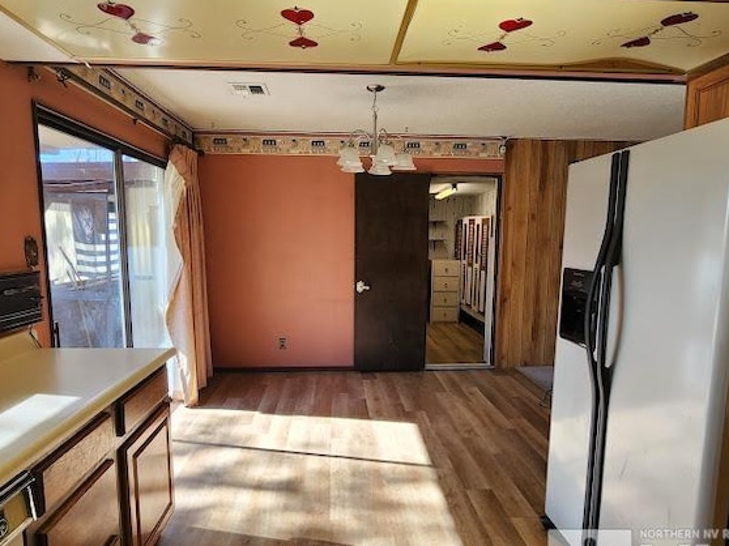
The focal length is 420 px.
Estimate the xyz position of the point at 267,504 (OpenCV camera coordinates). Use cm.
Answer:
(-53, 126, 226)

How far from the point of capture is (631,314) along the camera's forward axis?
4.96 ft

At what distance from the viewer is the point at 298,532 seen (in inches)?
80.6

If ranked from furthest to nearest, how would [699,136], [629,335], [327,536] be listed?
1. [327,536]
2. [629,335]
3. [699,136]

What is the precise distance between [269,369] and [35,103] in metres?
3.07

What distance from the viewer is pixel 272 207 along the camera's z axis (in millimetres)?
4284

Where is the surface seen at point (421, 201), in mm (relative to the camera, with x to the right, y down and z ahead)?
(588, -732, 4366)

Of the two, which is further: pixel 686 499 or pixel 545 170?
pixel 545 170

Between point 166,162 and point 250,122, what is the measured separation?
0.79 meters

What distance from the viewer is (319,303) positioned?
4415 millimetres

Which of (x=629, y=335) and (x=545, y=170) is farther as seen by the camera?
(x=545, y=170)

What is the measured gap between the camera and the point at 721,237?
1.18m

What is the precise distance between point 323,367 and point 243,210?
182cm

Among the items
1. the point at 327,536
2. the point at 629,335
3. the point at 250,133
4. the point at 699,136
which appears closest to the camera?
the point at 699,136

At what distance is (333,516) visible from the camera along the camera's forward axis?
85.1 inches

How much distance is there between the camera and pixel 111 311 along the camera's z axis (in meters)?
2.97

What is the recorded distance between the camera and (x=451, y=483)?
2461 mm

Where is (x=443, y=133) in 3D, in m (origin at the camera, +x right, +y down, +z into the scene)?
(0.79, -1.38, 4.23)

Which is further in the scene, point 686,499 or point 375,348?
point 375,348

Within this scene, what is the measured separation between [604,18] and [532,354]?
148 inches

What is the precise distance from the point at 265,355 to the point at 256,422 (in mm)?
1210

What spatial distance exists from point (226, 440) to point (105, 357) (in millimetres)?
1398

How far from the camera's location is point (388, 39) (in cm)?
160
